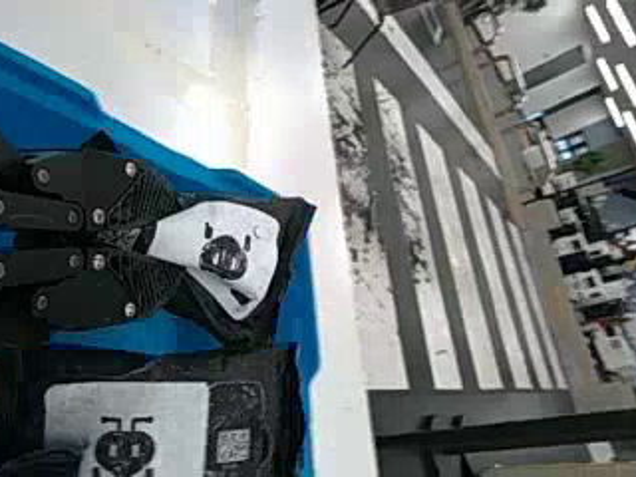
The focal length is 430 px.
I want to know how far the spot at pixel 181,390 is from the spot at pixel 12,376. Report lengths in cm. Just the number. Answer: 6.9
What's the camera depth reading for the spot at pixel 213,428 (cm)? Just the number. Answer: 19.8
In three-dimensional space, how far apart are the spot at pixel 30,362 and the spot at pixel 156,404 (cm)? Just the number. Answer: 5.5
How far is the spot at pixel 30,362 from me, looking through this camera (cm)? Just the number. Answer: 18.3
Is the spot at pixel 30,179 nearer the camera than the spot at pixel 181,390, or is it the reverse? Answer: spot at pixel 30,179
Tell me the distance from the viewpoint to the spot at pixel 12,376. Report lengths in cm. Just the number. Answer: 18.1
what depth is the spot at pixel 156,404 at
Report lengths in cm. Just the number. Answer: 19.2
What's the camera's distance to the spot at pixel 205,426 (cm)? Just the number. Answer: 19.7
